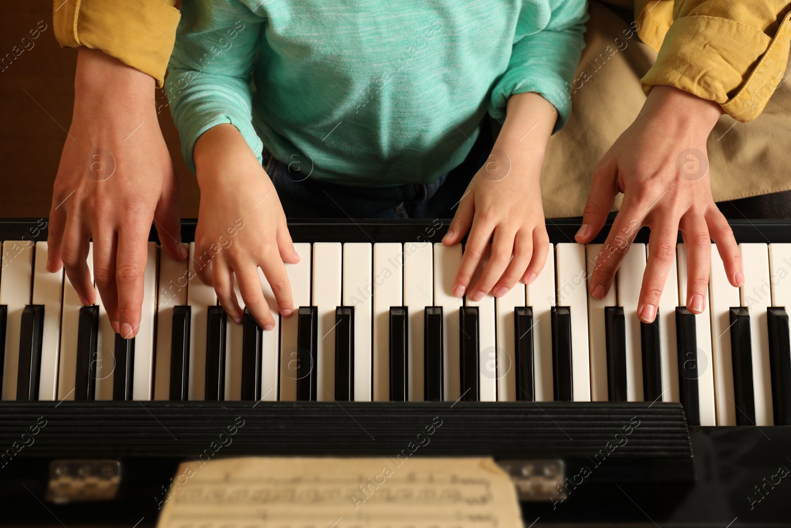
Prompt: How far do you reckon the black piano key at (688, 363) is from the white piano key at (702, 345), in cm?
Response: 2.0cm

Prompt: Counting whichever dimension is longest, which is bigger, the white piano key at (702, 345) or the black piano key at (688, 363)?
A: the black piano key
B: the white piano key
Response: B

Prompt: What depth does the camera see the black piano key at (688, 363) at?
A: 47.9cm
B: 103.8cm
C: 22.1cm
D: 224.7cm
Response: A

